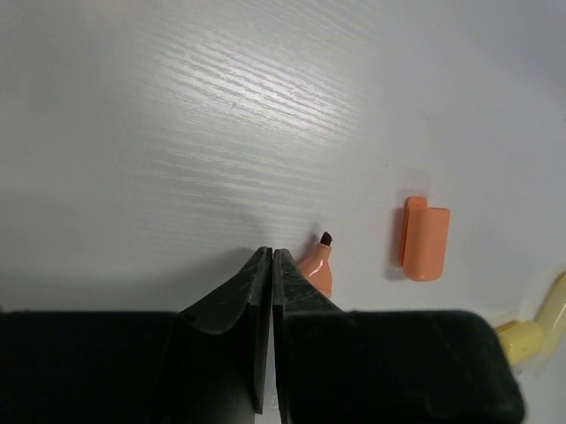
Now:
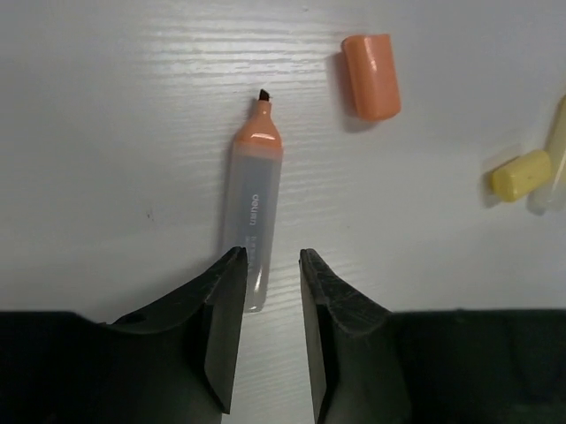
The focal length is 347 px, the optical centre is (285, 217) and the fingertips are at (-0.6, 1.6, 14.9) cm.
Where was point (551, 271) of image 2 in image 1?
out of view
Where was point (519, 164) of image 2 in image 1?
[518, 334]
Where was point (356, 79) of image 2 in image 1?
[412, 241]
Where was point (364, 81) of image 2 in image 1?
[418, 246]
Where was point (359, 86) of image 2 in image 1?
[412, 247]
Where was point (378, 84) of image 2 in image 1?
[429, 252]
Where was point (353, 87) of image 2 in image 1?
[406, 245]
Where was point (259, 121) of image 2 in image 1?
[317, 262]
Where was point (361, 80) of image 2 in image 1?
[415, 244]
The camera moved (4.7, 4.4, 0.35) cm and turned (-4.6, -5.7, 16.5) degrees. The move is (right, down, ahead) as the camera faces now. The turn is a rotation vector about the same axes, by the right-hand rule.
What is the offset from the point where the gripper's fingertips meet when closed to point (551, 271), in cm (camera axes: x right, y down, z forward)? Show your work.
In image 1: out of view, so can't triangulate
Depth by eye ≈ 26.3 cm
Right of the camera ≈ 20.4 cm
Down from the camera ≈ 4.2 cm
From the fingertips = (right, down, depth) - fingertips = (20.4, 4.2, 26.3) - (-0.6, 1.6, 14.9) = (21.0, 2.6, 11.4) cm
Between the fingers? no
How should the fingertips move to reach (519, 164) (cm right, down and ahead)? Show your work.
In image 1: (518, 334)
Lens distortion: small
Without the rotation = (518, 334) rotated by (4.6, 5.7, -16.5) degrees = (589, 232)
Parallax in x = 589 - 519 = 70 px
Pixels from centre = 589 - 285 = 304 px
Depth = (focal length * move right - pixels from centre * move ahead) / parallax = (347 * 4.7 - 304 * 0.35) / 70 = (1630.9 - 106.4) / 70 = 1524.5 / 70 = 21.8 cm
Right of the camera ≈ 14.9 cm
Down from the camera ≈ -3.3 cm
From the fingertips = (right, down, depth) - fingertips = (14.9, -3.3, 21.8) - (-0.6, 1.6, 14.9) = (15.5, -4.9, 6.9) cm
Between the fingers? no
